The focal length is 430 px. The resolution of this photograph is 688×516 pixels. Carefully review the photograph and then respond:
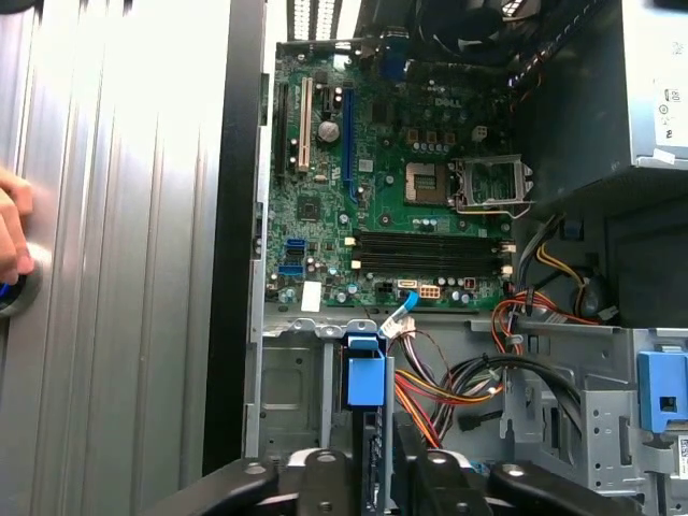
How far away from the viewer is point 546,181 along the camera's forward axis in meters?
0.369

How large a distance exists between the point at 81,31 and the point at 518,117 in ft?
1.407

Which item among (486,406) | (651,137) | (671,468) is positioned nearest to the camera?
(671,468)

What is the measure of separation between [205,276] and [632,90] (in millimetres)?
361

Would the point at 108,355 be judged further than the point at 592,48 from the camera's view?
Yes

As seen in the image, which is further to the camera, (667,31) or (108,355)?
(108,355)

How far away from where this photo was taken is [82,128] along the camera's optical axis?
1.283 feet

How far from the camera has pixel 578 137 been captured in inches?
12.89

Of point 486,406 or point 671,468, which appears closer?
point 671,468

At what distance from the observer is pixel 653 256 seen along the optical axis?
368mm

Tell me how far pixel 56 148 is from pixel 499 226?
0.420 meters

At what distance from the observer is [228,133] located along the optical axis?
228 mm

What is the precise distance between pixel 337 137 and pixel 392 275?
138mm

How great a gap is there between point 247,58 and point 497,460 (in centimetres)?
39.2

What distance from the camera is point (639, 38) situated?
28.6 cm

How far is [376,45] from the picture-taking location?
1.290 ft

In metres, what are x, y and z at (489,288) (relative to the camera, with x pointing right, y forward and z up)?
(0.137, 0.401, -0.024)

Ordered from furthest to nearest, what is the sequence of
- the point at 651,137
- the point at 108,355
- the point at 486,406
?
the point at 486,406 → the point at 108,355 → the point at 651,137

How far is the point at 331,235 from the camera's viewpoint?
388 mm

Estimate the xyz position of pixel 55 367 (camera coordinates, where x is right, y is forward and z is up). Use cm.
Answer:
(-25.2, 36.7, -9.0)

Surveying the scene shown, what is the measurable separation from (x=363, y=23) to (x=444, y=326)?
28.3 cm

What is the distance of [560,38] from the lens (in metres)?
0.354

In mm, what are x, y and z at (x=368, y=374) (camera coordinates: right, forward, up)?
(14, 242, -63)
